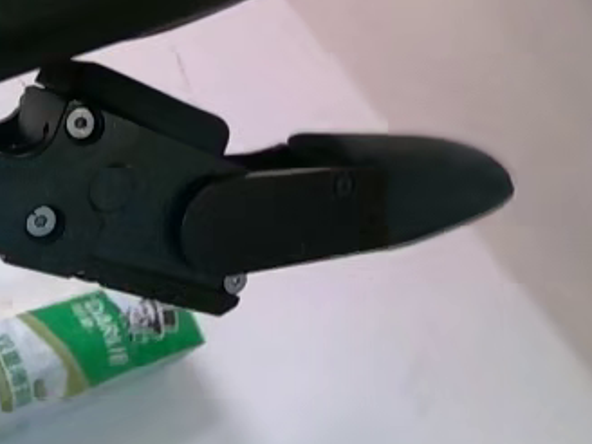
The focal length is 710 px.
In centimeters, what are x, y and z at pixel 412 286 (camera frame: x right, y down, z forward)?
(7.0, 3.8, 43.9)

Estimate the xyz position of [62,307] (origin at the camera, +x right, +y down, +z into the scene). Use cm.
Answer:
(-8.7, 3.1, 26.6)

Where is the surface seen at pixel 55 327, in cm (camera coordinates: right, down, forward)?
(-8.8, 3.8, 26.1)

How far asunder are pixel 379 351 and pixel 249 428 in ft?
0.338

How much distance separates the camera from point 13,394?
23.9cm

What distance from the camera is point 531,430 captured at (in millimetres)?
444

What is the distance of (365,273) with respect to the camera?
41.7 centimetres

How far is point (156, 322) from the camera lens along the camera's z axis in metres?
0.287

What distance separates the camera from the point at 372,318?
1.310ft

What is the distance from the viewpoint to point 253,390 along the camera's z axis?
32.1cm

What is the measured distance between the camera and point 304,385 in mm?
342

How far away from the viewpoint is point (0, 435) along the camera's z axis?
238 mm

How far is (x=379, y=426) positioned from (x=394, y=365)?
0.039 metres

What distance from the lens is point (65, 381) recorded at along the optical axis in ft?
0.835
